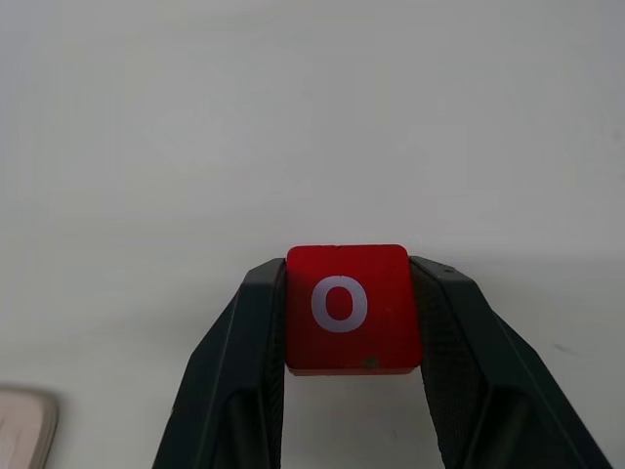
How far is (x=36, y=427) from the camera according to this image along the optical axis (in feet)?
0.352

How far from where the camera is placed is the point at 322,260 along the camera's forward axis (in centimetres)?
9.5

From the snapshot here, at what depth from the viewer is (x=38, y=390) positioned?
113mm

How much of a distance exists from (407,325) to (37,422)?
0.349 ft

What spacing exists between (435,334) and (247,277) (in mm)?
40

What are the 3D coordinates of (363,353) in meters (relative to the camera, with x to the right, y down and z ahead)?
(0.013, 0.027, 0.086)

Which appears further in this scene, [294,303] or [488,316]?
[294,303]

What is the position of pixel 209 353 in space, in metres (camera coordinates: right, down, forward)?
(-0.016, 0.020, 0.064)

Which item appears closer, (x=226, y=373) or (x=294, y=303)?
(x=226, y=373)

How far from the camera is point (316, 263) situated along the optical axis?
0.311ft

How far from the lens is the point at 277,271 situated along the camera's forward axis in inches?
3.38

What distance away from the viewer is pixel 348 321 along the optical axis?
0.088 m

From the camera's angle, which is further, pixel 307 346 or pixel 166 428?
pixel 307 346

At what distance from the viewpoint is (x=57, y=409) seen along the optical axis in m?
0.111

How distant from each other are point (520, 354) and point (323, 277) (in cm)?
4.4

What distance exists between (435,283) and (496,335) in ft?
0.054

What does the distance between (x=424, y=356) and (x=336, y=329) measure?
20mm

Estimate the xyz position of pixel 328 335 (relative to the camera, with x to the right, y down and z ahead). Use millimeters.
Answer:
(5, 23, 87)

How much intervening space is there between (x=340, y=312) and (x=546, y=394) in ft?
0.139

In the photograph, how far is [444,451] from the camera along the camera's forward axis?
0.072 m

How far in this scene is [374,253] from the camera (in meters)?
0.095
